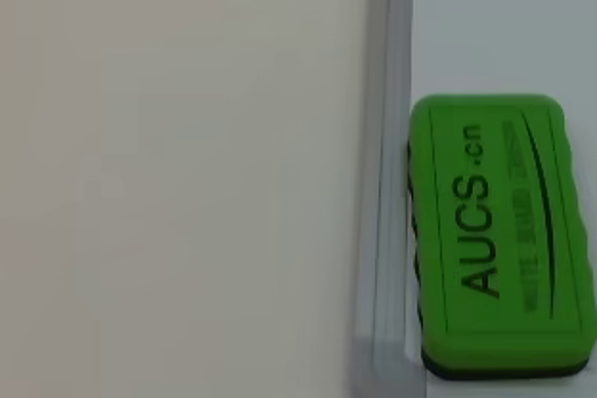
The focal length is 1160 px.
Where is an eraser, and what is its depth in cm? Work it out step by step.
Position in the image: (496, 236)
Edges: (416, 242), (584, 229)
Span in pixels = √((584 - 416)² + (242 - 229)²) = 169 px
Actual span ≈ 5.9 cm
Distance = focal length · actual span / span in pixels = 1160 · 5.9 / 169 = 40.5 cm
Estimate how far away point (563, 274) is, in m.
0.396
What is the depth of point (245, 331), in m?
0.399
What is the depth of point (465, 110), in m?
0.436
